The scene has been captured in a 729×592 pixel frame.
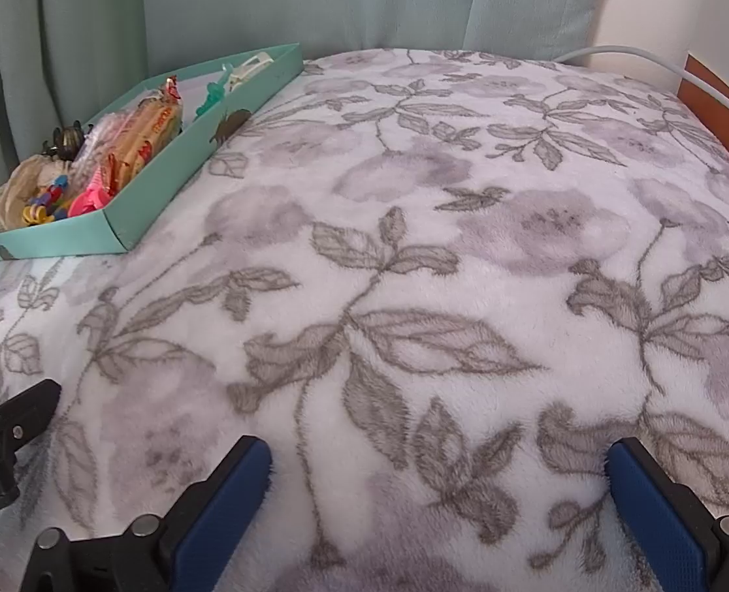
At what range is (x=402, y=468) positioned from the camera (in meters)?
0.102

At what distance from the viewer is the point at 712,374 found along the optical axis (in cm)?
10.0

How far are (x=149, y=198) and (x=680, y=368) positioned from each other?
266 millimetres

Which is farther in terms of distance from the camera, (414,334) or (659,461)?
(414,334)

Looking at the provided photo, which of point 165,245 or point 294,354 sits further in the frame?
point 165,245

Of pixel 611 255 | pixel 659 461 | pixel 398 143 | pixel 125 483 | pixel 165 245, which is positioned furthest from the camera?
pixel 398 143

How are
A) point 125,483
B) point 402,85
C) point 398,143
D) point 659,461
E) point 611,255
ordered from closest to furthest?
point 659,461 → point 125,483 → point 611,255 → point 398,143 → point 402,85

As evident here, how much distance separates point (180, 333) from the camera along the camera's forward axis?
0.491 ft

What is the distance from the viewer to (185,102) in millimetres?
370

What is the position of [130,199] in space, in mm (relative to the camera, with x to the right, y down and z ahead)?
(-130, -54, 189)

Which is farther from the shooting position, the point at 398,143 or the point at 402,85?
the point at 402,85

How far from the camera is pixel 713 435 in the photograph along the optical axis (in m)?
0.086

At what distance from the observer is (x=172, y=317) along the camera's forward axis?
156mm

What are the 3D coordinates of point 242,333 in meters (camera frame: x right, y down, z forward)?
(-0.046, 0.013, 0.144)

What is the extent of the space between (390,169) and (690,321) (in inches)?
6.37

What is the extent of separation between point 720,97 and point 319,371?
1.072 ft

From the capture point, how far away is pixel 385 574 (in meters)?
0.083

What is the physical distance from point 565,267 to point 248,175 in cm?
18.0

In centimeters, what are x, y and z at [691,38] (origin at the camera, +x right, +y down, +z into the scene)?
(33.4, -29.9, 26.0)

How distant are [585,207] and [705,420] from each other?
11.4 centimetres

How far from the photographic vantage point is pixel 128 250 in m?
0.195

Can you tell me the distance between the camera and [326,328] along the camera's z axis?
5.50 inches

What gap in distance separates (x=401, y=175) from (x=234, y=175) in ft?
0.336
